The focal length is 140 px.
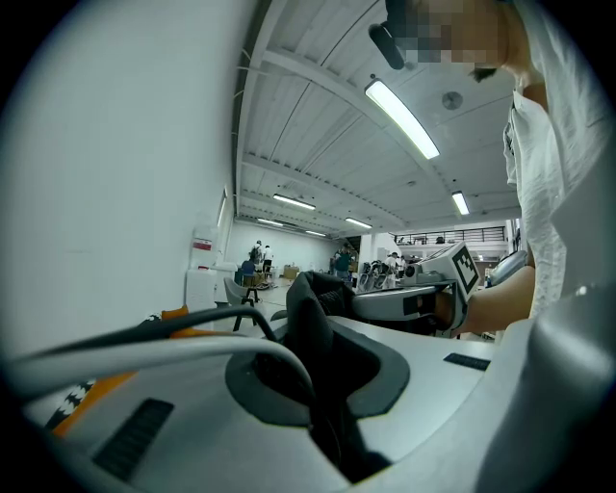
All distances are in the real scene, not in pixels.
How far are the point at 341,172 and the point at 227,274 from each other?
2692mm

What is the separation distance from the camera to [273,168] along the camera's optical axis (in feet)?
8.036

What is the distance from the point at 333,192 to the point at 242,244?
3037mm

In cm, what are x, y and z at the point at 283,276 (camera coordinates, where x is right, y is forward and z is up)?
(-79.9, 441.5, -97.4)

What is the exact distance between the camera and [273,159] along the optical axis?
93.18 inches

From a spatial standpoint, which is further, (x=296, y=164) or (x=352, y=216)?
(x=352, y=216)

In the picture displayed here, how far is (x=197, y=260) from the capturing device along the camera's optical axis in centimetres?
120.5

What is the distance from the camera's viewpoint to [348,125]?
57.65 inches

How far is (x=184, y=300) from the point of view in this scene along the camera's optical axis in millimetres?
1081

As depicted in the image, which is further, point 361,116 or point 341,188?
point 341,188

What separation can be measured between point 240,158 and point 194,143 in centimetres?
153.7

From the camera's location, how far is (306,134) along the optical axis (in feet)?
5.665

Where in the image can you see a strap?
[308, 323]

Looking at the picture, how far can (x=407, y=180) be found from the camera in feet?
7.450

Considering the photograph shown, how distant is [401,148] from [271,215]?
12.331ft

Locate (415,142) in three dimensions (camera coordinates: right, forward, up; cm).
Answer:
(109.6, 110.8, 107.3)

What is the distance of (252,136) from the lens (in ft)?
5.919
